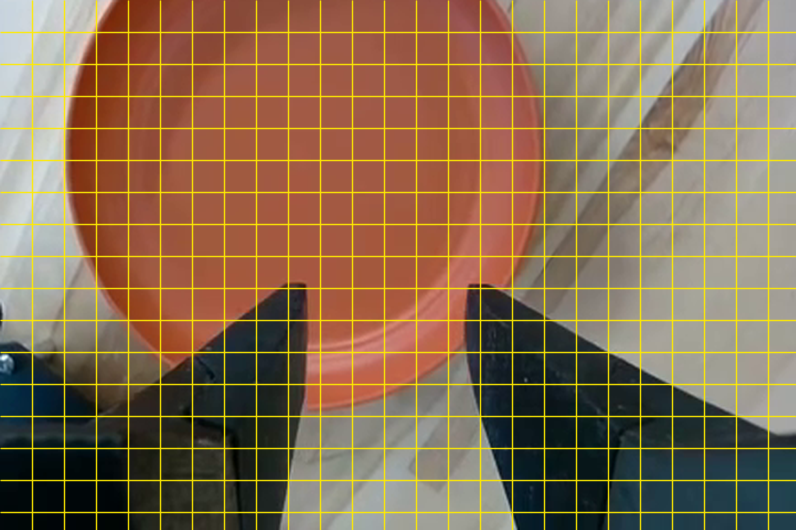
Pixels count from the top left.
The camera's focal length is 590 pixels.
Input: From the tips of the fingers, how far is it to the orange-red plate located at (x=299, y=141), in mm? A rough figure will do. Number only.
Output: 154
